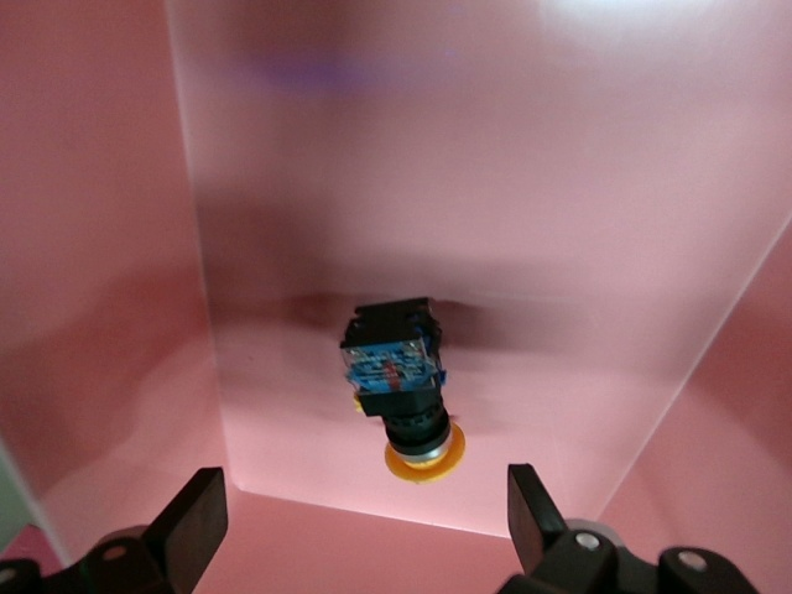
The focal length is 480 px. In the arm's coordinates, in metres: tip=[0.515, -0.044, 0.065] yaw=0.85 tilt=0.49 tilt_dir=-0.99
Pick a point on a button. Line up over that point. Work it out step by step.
Button: pixel (399, 386)
Where the gripper would land: (383, 396)
Offset right in the picture ≈ 0.005 m
Offset up in the picture ≈ 0.006 m
Picture right, in the arm's axes = (cos(yaw), sin(yaw)) = (cos(0.85), sin(0.85)) = (0.660, 0.751)
Picture up, in the arm's axes = (-sin(yaw), cos(yaw)) = (-0.751, 0.660)
Move = offset right × picture right + offset up × picture up = 0.005 × (0.660, 0.751) + 0.006 × (-0.751, 0.660) = (-0.001, 0.008) m
New position = tip + move = (0.515, -0.044) + (-0.001, 0.008) = (0.514, -0.036) m
Distance to move = √((-0.001)² + 0.008²) = 0.008 m
Lined up to begin with (within 0.02 m)? 0.008 < 0.02, so yes
